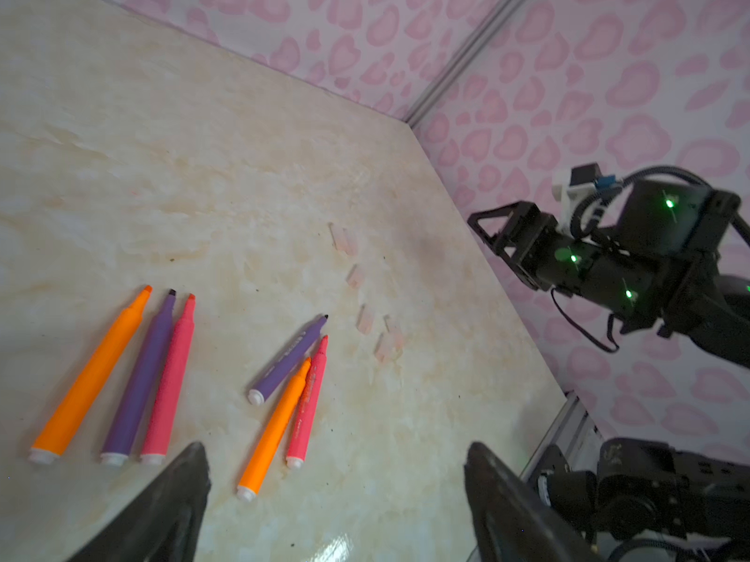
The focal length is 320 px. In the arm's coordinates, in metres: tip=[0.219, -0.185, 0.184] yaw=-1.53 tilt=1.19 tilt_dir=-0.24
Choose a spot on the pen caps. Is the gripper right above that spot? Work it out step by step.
Pen caps: at (365, 319)
Spot straight below the gripper: (182, 502)
Error right in the image ≈ 0.171 m
Error up in the image ≈ 0.184 m
Image right, in the arm's axes = (cos(yaw), sin(yaw)) = (cos(-1.53), sin(-1.53)) = (0.041, -0.999)
Image up, in the arm's axes = (-sin(yaw), cos(yaw)) = (0.999, 0.041)
Move = error right × image right + error up × image up = 0.171 × (0.041, -0.999) + 0.184 × (0.999, 0.041) = (0.191, -0.163) m
Goal = tip + move = (0.219, -0.185) + (0.191, -0.163) = (0.410, -0.348) m
Distance to move = √(0.191² + (-0.163)²) = 0.251 m
Lined up (within 0.02 m)? 0.251 ≥ 0.02, so no
